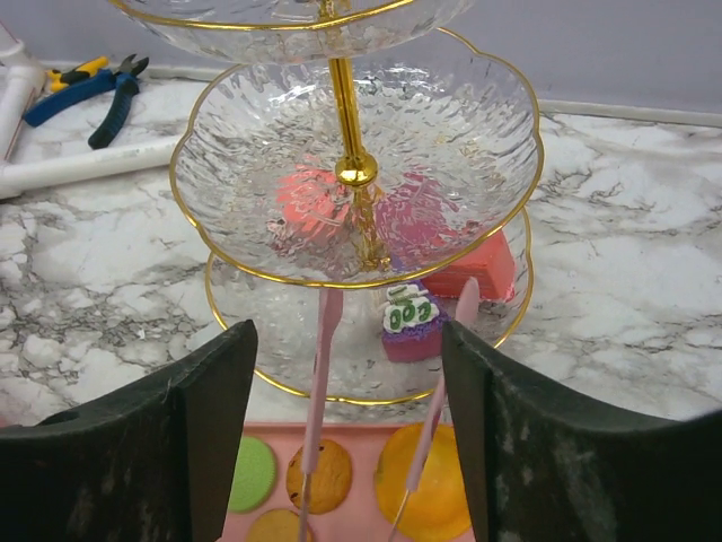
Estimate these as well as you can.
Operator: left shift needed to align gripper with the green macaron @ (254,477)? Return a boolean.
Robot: true
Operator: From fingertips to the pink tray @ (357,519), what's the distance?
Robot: approx. 17.2cm
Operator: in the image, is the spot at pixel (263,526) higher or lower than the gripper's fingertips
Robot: lower
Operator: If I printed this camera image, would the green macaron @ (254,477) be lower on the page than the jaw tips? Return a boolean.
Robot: true
